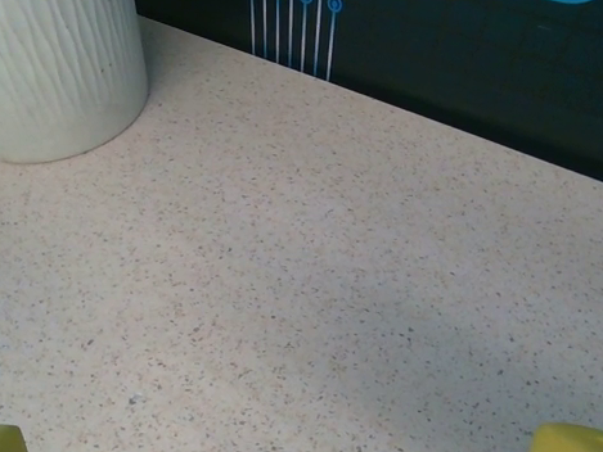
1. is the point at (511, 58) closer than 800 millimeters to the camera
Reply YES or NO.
YES
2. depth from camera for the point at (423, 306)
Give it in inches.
16.4 inches
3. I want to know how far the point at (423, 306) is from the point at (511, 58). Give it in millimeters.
262 millimeters
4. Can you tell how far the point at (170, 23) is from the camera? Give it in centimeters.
71.1 centimeters
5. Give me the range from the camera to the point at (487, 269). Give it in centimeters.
44.3 centimeters
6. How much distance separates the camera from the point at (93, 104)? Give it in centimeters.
49.7 centimeters
